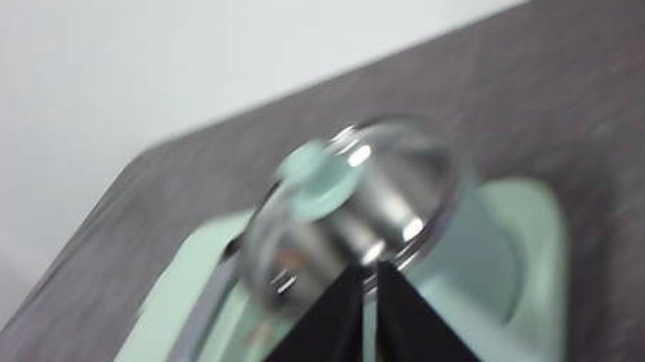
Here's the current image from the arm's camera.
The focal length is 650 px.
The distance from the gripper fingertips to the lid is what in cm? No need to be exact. 30
